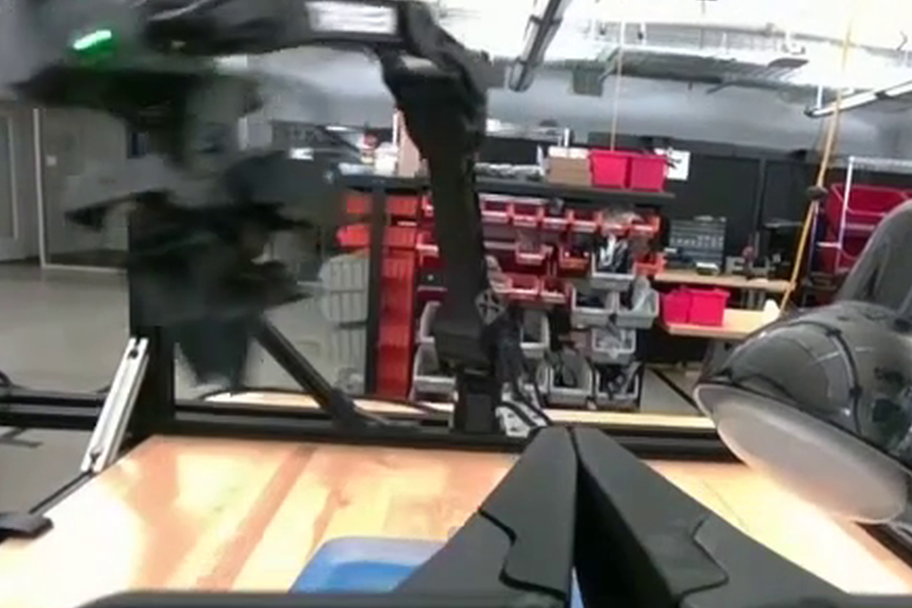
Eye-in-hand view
**Range to the lamp near (852, 410) in m?**
approximately 0.283 m

**I'm aiming for the lamp near (852, 410): left or right from here?**
right

